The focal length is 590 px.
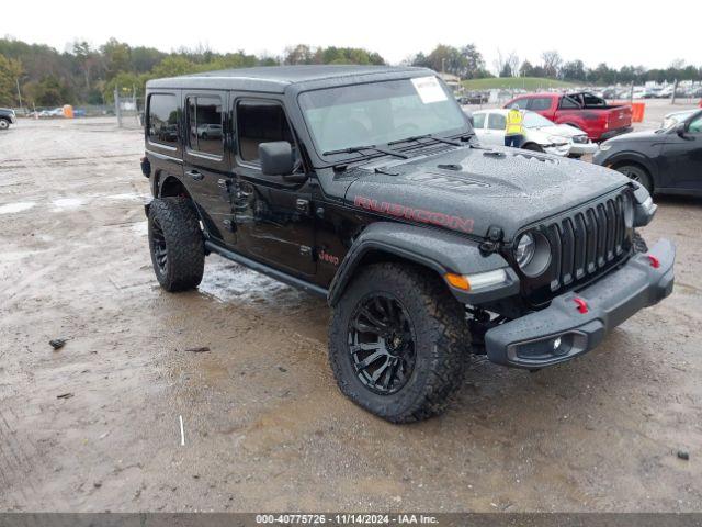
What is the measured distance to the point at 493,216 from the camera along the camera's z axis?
2992mm

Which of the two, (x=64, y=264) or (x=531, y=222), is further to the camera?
(x=64, y=264)

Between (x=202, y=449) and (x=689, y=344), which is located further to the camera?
(x=689, y=344)

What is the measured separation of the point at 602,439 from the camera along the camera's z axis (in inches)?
129

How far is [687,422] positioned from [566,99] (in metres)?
13.7

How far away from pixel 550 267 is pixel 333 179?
1.43 m

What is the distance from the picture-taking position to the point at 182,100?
5094mm

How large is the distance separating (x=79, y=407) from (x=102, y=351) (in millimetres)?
854

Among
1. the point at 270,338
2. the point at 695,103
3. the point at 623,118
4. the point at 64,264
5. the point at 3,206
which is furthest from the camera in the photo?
the point at 695,103

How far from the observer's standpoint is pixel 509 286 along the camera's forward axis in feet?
9.61

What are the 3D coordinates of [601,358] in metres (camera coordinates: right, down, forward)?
(1.75, 0.66, 4.14)

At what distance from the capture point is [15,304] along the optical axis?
571 centimetres

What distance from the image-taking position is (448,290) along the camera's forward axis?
3244mm

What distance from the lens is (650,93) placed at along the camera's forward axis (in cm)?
5806

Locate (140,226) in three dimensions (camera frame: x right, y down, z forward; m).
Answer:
(-3.05, -0.53, 8.59)

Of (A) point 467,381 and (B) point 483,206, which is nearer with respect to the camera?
(B) point 483,206

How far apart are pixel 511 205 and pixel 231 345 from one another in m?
2.55

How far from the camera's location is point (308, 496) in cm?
295

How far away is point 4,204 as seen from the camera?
1057cm

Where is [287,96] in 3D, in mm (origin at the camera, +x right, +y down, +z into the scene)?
(-420, -1114, 3945)

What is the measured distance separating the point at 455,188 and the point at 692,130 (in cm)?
649

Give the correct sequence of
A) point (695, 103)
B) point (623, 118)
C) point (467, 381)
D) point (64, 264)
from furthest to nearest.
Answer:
1. point (695, 103)
2. point (623, 118)
3. point (64, 264)
4. point (467, 381)

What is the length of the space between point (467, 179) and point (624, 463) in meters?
1.76
